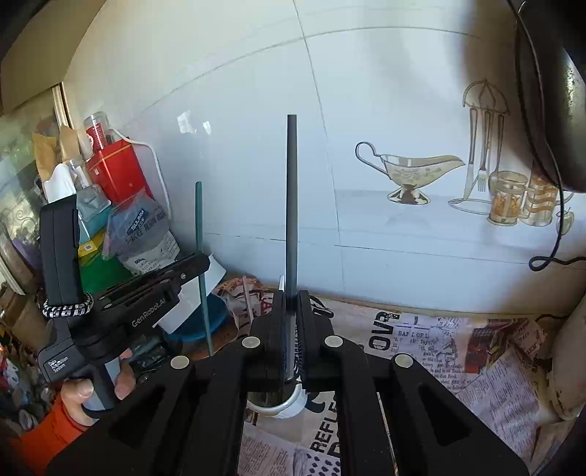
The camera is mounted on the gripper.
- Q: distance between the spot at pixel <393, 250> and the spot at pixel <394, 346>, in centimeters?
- 18.8 centimeters
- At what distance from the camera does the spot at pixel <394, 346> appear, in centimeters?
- 34.7 centimeters
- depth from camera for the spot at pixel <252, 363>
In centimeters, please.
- 7.2 centimeters
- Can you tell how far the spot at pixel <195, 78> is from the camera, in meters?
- 0.250 meters
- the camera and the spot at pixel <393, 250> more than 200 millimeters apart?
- yes
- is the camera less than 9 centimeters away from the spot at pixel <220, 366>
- yes
